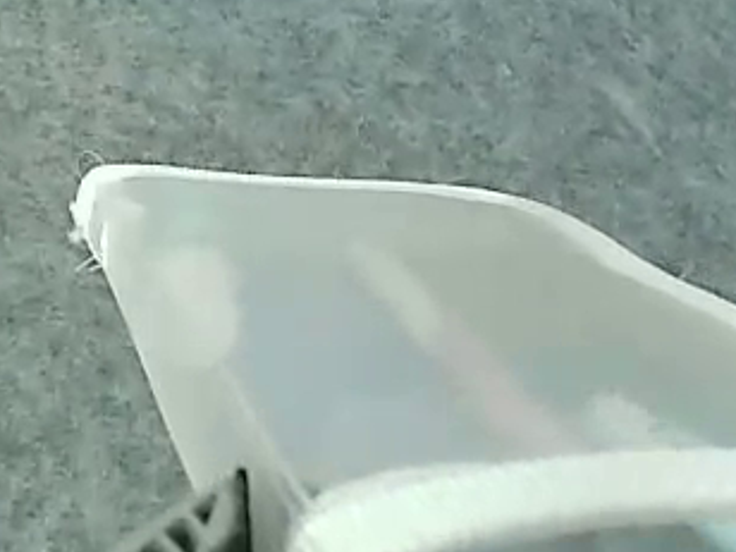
3D distance between the spot at pixel (622, 127) and the spot at pixel (65, 37): 0.182 m
nearer to lens (the spot at pixel (149, 51) / the spot at pixel (37, 311)): the spot at pixel (37, 311)
3D dist the spot at pixel (469, 77) to the spot at pixel (37, 311): 0.162 m
camera-to-spot at pixel (135, 96) distance: 0.342 m
the spot at pixel (366, 22) distance from the spot at pixel (149, 51): 0.073 m
the spot at pixel (469, 77) camera distance: 0.370 m
range to the spot at pixel (366, 22): 0.370 m
